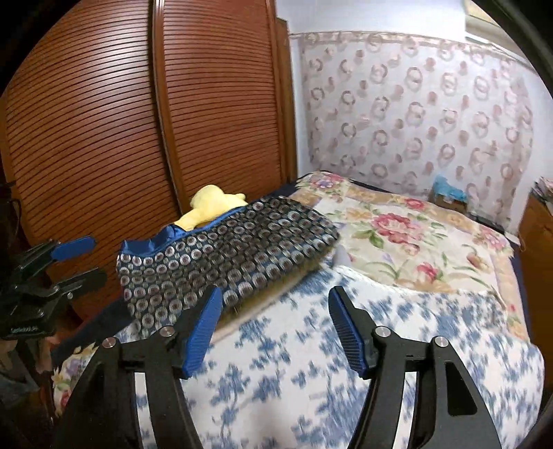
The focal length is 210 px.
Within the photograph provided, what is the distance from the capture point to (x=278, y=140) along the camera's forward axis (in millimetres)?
1224

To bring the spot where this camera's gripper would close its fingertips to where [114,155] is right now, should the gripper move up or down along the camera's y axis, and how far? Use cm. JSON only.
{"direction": "up", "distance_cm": 33.6}

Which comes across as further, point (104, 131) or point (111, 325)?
point (104, 131)

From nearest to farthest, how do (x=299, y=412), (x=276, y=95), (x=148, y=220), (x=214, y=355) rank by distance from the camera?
(x=299, y=412)
(x=214, y=355)
(x=148, y=220)
(x=276, y=95)

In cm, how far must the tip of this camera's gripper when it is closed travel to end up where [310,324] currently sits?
15.9

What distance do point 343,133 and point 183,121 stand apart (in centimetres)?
140.0

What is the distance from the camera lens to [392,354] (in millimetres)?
63

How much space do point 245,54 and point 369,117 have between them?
3.625 ft

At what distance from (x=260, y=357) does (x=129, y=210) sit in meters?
0.791

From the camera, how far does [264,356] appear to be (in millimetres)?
230

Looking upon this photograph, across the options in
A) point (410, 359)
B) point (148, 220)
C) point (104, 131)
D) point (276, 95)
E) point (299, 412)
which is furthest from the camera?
point (276, 95)

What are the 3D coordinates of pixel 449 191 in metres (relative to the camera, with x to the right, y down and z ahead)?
(1.292, -0.336, 1.196)

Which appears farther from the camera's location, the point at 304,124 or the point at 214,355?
the point at 304,124

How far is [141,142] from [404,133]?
169.5 cm

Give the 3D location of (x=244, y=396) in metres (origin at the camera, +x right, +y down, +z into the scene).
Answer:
(-0.032, 0.173, 0.189)

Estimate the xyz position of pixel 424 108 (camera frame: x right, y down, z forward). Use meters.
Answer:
(1.092, -0.933, 1.087)

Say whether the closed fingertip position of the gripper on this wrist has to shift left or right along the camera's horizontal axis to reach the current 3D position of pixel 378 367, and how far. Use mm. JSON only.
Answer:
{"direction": "right", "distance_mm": 35}

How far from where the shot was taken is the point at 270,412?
171mm

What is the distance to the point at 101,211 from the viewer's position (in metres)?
0.630

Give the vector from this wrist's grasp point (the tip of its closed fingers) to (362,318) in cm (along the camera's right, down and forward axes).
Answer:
(3.8, 0.0, -4.2)

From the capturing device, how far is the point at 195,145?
0.835m

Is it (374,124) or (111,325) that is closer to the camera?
(111,325)

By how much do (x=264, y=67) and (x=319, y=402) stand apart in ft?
4.387

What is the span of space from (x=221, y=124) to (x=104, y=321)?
0.915 m

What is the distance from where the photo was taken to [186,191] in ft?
2.904

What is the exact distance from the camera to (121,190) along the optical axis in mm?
672

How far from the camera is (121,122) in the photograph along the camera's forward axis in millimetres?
566
